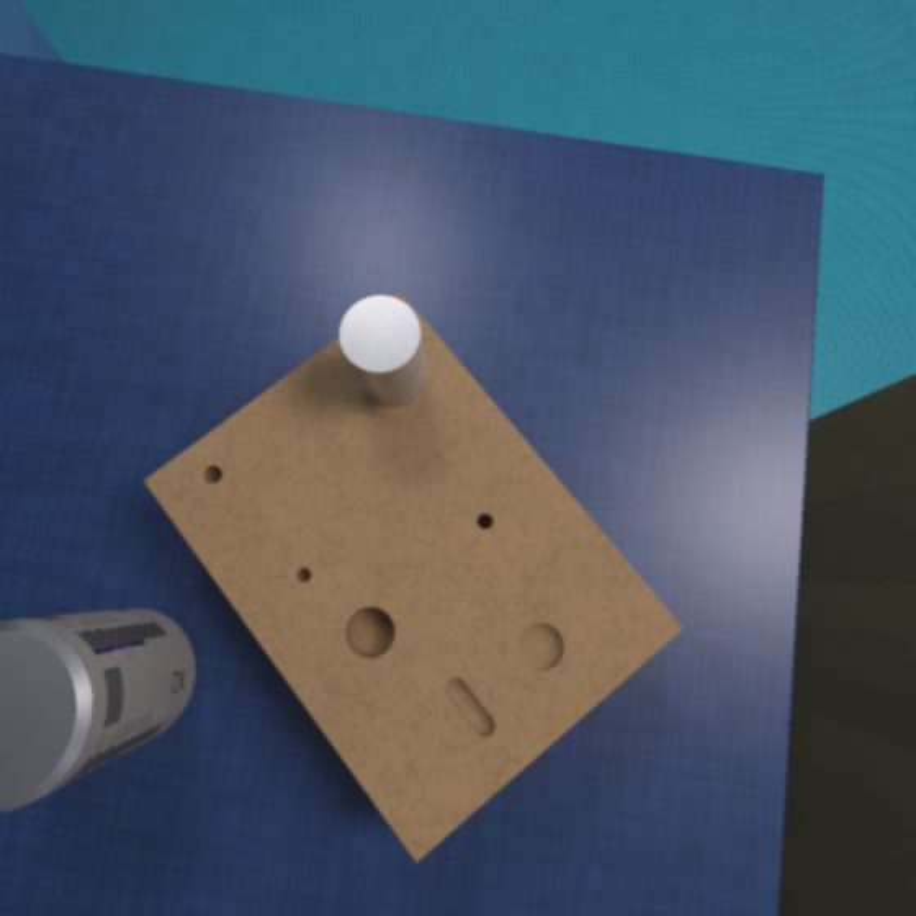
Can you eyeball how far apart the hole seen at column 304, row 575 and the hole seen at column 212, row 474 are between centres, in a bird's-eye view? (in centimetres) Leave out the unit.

6.7

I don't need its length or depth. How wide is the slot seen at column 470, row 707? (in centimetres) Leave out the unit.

1.0

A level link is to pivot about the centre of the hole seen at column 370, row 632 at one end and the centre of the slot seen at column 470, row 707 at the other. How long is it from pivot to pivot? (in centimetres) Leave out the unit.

5.7

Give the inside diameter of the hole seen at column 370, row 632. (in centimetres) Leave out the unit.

2.3

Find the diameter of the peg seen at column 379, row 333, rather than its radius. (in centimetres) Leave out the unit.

3.4

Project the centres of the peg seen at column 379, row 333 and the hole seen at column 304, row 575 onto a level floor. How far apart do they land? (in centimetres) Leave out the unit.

10.7

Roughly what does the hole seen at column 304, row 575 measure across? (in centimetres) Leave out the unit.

0.7

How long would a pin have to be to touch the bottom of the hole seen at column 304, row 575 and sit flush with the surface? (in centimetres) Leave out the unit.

0.9

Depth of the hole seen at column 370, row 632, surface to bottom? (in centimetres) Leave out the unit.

1.6

